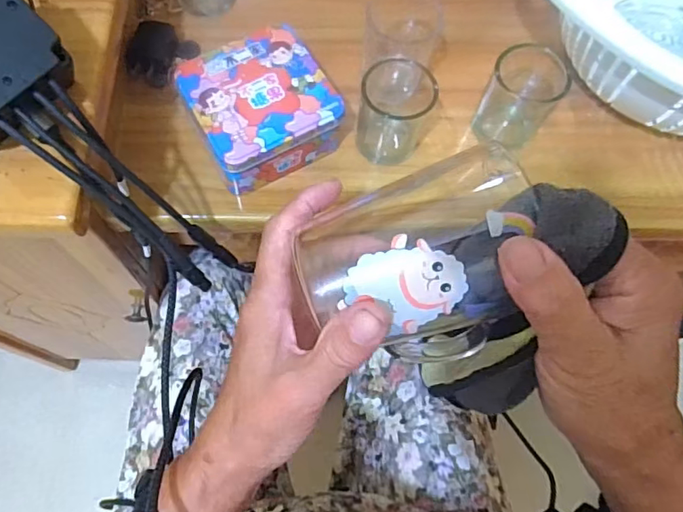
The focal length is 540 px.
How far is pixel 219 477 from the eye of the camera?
27.0 centimetres

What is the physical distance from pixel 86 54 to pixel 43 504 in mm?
995

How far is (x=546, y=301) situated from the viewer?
230 millimetres

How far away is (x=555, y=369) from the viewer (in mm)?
247

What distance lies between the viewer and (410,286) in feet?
0.818

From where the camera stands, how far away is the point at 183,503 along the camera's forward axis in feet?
0.880

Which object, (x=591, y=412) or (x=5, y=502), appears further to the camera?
(x=5, y=502)

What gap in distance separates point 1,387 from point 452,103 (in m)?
1.031

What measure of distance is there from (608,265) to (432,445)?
33.3cm

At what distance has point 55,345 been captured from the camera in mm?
996

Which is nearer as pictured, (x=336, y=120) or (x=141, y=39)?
(x=336, y=120)

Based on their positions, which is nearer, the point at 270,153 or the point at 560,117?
the point at 270,153

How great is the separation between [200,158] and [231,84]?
0.223 feet

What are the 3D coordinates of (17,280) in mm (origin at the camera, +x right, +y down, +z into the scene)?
(-324, 24, 513)

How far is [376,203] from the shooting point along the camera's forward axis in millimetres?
286

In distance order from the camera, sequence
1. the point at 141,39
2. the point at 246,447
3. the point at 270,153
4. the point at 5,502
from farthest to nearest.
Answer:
the point at 5,502 > the point at 141,39 > the point at 270,153 > the point at 246,447

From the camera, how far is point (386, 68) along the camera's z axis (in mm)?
442

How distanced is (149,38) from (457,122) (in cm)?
26.9

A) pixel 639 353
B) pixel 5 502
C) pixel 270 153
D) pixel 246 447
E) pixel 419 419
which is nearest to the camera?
pixel 639 353

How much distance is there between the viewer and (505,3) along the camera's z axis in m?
0.499

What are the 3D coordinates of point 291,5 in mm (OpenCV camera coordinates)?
(-47, -231, 485)

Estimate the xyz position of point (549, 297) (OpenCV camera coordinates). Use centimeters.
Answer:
(8.2, 1.6, 22.9)

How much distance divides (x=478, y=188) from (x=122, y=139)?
11.48 inches
